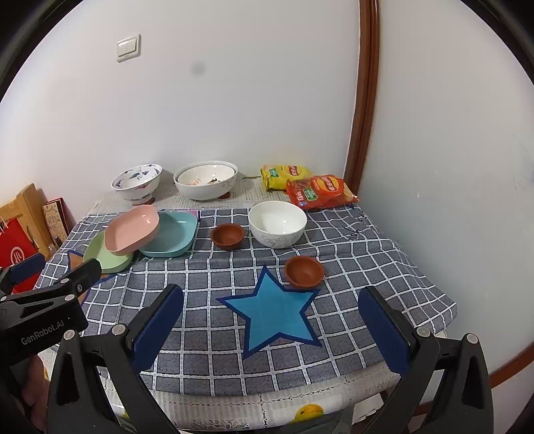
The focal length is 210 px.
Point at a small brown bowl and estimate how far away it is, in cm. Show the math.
Location: (227, 235)
Edge pixels: (210, 236), (244, 236)
Apparent size = 244 - 210 = 34 px
Real size ≈ 7.1 cm
Depth = focal length * real size / apparent size = 210 * 7.1 / 34 = 43.9 cm
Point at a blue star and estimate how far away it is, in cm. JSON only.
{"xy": [273, 311], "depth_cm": 31.3}
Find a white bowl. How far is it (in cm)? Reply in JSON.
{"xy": [277, 223], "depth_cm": 47.0}
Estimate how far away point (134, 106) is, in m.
0.480
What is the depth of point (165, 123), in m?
0.548
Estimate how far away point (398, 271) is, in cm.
37.0
